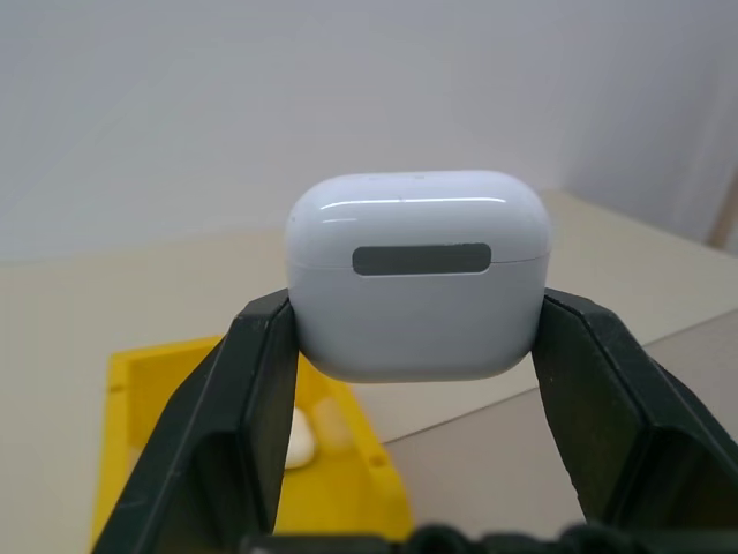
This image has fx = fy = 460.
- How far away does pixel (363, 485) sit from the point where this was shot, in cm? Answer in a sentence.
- The z-distance from the camera to pixel (363, 485) is 20.1 centimetres.
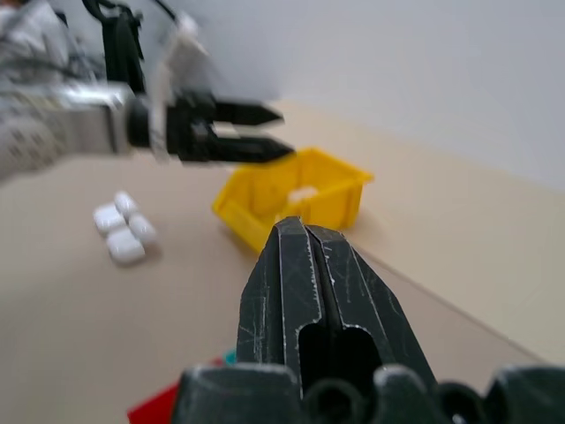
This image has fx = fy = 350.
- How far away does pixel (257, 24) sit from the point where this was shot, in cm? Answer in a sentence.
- The z-distance from the camera to pixel (257, 24) is 93.8 centimetres.
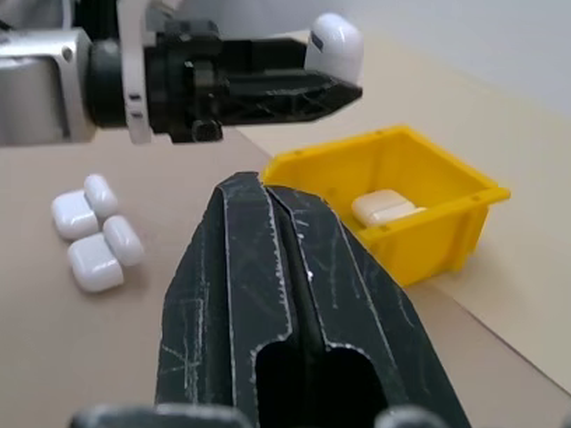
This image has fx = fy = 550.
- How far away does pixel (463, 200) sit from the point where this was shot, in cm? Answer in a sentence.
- The z-distance from the camera to pixel (463, 200) is 41.2 centimetres.
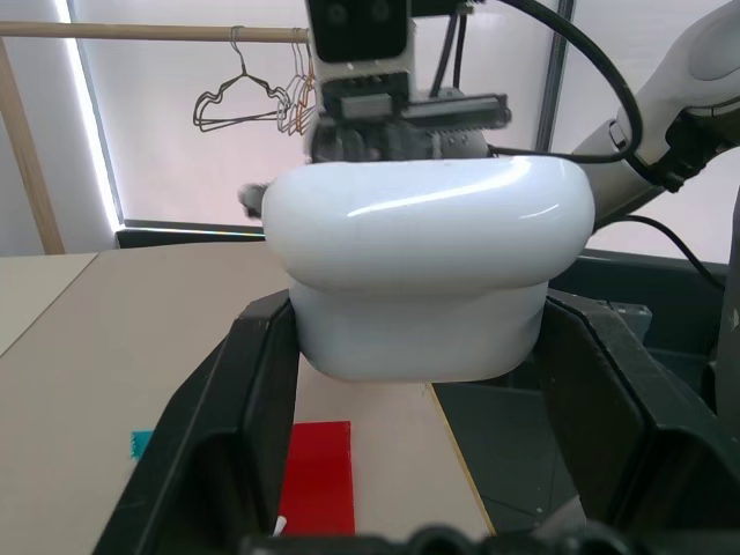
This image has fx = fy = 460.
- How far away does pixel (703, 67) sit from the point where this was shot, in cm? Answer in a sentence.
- The z-distance from the camera to pixel (703, 67) is 26.3 centimetres.
